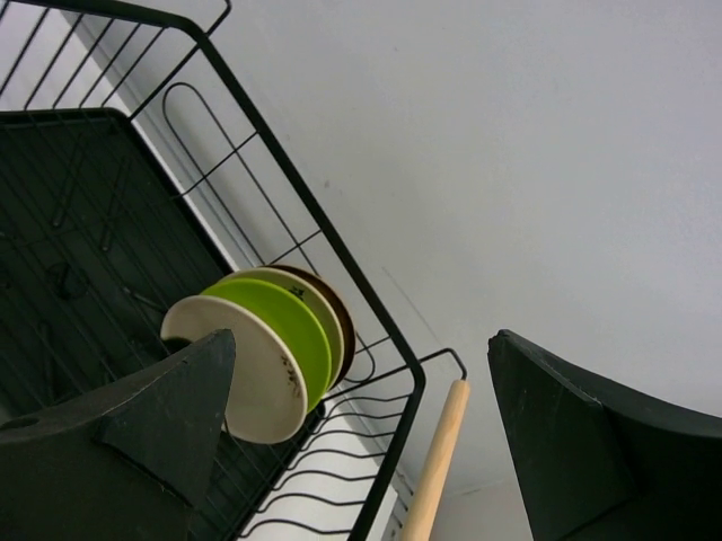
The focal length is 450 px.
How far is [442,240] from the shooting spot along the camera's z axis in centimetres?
56.2

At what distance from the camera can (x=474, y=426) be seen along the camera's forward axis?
647 mm

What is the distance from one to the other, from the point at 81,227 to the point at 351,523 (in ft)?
1.476

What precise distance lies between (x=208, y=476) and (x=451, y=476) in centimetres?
64.7

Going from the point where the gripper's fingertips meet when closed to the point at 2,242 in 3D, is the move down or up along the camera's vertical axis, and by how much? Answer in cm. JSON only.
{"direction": "up", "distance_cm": 4.9}

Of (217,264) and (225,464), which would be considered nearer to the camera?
(225,464)

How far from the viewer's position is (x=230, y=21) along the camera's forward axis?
1.788 feet

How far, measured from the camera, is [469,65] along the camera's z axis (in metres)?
0.478

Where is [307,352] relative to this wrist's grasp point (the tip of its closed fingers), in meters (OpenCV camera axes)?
(-0.052, 0.046, 0.243)

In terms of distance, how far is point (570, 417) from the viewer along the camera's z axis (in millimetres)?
91

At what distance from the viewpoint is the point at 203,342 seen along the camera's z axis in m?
0.130

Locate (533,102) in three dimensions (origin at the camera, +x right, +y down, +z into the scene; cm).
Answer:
(17.5, -18.6, 47.0)

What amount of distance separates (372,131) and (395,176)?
2.39 inches

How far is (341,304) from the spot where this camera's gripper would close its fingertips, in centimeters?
29.1

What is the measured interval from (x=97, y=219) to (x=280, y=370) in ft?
0.792

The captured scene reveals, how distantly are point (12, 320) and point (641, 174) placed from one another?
592mm

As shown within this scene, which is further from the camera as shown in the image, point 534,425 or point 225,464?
point 225,464

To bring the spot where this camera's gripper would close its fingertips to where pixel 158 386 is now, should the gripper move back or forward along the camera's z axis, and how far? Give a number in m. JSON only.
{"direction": "back", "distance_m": 0.054}

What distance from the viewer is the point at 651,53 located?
0.418 meters

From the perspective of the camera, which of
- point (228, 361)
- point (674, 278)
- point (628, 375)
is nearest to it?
point (228, 361)

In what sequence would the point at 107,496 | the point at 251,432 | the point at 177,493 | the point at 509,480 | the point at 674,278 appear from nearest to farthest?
the point at 107,496, the point at 177,493, the point at 251,432, the point at 674,278, the point at 509,480

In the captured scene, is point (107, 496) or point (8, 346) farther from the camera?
point (8, 346)

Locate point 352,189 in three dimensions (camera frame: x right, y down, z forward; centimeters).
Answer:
(-2.2, -11.2, 57.6)

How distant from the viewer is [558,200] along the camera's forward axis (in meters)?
0.497

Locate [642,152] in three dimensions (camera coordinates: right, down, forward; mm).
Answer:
(280, -127, 451)

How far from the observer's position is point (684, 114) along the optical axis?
42.6cm

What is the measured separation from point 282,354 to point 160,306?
0.166 metres
